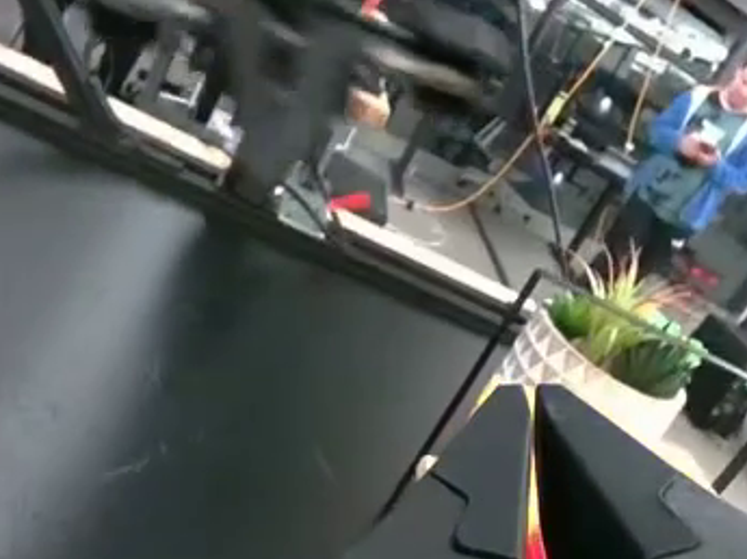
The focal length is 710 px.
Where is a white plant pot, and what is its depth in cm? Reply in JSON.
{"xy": [542, 360], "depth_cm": 49.4}
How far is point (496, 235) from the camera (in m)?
4.08
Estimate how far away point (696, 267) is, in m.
4.74
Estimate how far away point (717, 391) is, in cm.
325.9
